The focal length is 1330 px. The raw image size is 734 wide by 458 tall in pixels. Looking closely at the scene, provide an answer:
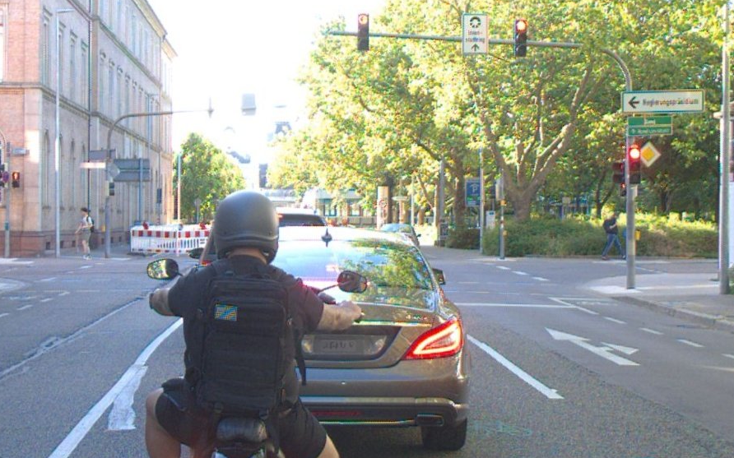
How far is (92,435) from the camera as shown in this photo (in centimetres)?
947

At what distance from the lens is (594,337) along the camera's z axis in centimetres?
1809

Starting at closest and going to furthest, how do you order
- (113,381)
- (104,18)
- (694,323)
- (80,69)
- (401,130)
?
(113,381) < (694,323) < (80,69) < (104,18) < (401,130)

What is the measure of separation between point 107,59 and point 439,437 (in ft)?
187

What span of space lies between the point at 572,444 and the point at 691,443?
34.3 inches

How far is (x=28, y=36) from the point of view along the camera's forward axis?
47.6m

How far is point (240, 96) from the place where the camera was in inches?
2029

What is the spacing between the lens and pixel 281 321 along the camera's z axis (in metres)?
4.74

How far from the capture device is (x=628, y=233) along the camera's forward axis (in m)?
51.1

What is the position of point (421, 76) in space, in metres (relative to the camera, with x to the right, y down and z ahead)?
(2.45, -6.56, 60.23)

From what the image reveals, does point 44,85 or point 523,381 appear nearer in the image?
point 523,381

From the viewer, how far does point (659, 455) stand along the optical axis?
896 cm

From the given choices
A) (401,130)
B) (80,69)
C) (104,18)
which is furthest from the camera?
(401,130)

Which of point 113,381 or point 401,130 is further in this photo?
point 401,130

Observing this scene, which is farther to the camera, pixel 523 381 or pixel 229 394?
pixel 523 381

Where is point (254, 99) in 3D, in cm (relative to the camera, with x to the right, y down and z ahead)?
(-439, -482, 5179)

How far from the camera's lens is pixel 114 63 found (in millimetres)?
65902

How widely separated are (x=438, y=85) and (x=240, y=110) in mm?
12574

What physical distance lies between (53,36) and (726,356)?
39.3 metres

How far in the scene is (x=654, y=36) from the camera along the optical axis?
5122 cm

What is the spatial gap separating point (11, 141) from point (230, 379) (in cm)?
4468

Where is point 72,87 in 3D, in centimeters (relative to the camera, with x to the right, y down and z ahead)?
(-1255, -573, 5592)

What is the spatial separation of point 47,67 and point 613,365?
129 ft
